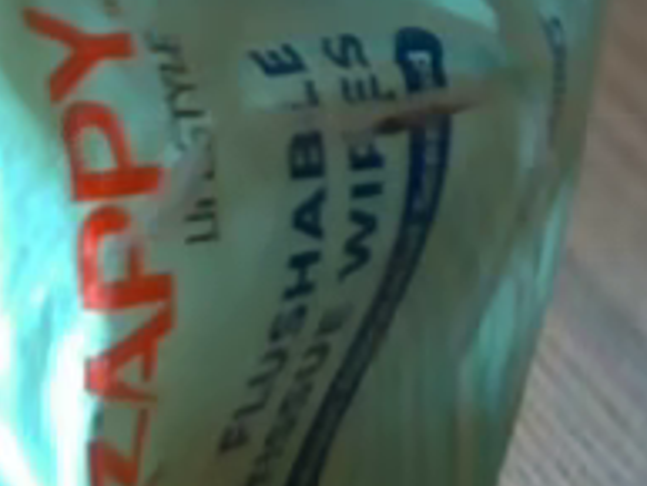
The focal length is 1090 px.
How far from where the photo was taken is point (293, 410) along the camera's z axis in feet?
0.292

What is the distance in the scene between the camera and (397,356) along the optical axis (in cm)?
9.8

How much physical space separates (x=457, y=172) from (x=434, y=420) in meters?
0.026

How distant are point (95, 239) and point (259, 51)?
0.062 feet

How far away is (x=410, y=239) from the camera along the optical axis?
93mm

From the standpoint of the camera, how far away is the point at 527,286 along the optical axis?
0.365ft

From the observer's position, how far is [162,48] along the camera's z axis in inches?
2.92

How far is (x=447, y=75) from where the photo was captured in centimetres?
9.1

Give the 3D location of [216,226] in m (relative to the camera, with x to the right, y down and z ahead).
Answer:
(-0.008, -0.001, 0.076)

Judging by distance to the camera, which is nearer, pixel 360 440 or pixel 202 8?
pixel 202 8

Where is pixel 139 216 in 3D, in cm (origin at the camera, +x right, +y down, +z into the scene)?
(-1.2, -0.2, 7.2)

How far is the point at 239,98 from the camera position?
76 millimetres

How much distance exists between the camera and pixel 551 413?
0.187 metres

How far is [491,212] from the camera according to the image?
0.101 m

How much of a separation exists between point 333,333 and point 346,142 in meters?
0.016

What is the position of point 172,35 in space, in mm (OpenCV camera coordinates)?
(-11, -14, 75)

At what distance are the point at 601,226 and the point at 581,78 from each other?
0.069 metres

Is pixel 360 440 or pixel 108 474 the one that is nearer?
pixel 108 474
